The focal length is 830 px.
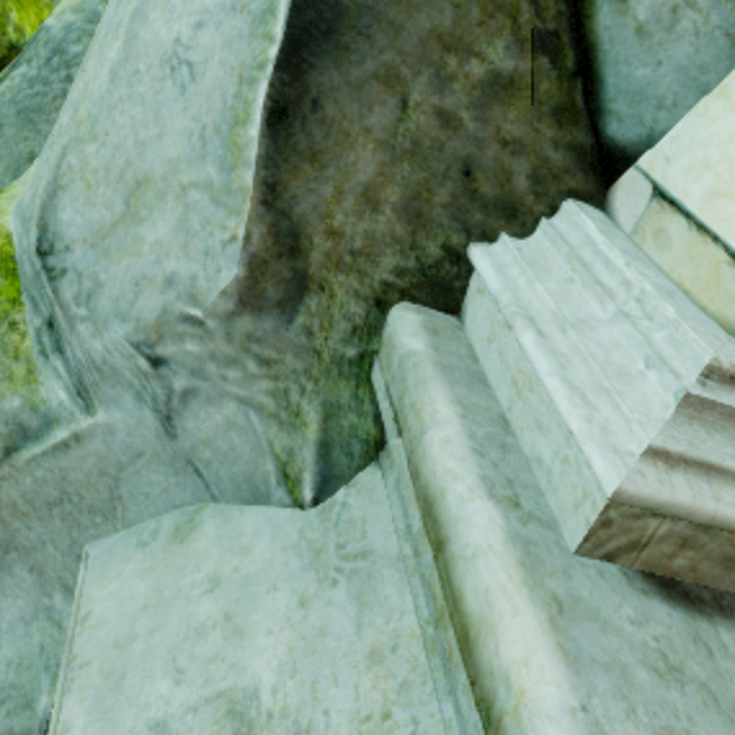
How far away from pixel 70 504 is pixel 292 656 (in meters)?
0.98

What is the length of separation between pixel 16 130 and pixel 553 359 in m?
2.22

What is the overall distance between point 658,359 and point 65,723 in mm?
1371

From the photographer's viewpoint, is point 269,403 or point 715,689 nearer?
point 715,689

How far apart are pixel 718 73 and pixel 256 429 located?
55.8 inches

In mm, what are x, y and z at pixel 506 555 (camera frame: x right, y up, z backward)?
(226, -293, -1438)

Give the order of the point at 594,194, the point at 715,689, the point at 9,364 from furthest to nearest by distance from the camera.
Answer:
the point at 9,364
the point at 594,194
the point at 715,689

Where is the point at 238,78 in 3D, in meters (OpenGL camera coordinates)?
(-0.32, 0.71, -1.91)

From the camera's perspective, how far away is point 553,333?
1.76m

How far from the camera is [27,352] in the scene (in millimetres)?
2449

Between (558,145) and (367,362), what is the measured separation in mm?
753

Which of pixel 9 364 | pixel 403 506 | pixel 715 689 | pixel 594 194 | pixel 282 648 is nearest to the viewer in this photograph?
pixel 715 689

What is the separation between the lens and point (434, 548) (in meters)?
1.57

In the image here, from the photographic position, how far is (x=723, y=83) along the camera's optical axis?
192cm

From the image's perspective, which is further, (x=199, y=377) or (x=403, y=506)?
(x=199, y=377)

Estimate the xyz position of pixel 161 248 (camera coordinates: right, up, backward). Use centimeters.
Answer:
(-53, 31, -208)

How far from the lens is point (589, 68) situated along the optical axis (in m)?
2.13

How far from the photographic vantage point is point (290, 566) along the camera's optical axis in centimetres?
189

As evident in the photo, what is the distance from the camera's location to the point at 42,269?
234cm

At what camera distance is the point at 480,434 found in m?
1.71

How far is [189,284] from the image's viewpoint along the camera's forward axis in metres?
2.03

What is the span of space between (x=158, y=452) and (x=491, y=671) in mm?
1150
